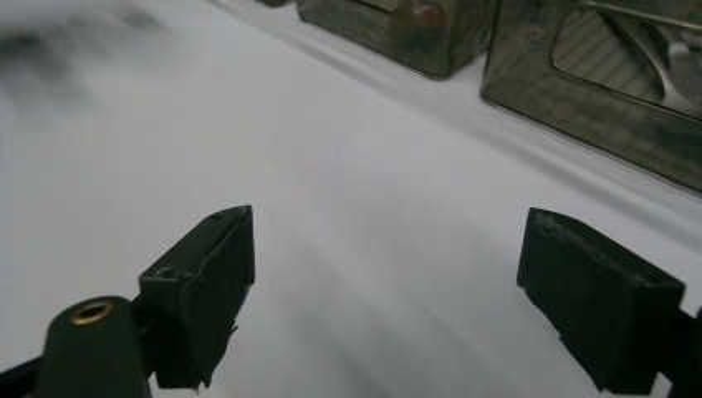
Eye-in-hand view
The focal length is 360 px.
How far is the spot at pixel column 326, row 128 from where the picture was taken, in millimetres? Roughly 202 millimetres.
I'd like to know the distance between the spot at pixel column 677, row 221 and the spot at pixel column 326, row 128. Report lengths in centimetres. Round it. They're about 16 centimetres apart.
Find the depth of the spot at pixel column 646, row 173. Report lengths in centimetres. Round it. I'd estimate 16 centimetres.
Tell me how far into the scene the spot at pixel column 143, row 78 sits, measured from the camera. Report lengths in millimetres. Roughly 256 millimetres.
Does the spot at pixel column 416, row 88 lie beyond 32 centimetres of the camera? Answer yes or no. no
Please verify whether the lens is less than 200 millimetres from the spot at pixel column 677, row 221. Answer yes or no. yes
